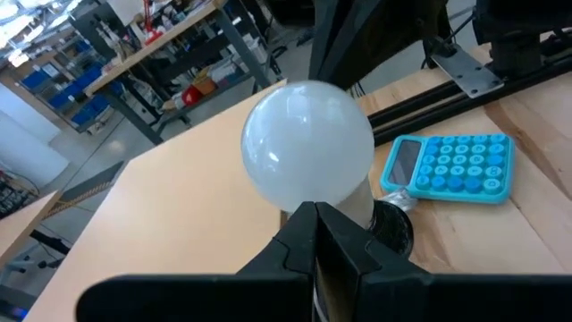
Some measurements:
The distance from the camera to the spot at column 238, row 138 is 31.5 in.
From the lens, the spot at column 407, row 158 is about 16.8 in away.
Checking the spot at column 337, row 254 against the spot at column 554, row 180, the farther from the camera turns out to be the spot at column 554, row 180.
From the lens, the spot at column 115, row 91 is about 97.0 in away.
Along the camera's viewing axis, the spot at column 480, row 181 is 13.6 in out.
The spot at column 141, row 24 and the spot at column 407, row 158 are 90.3 in apart.
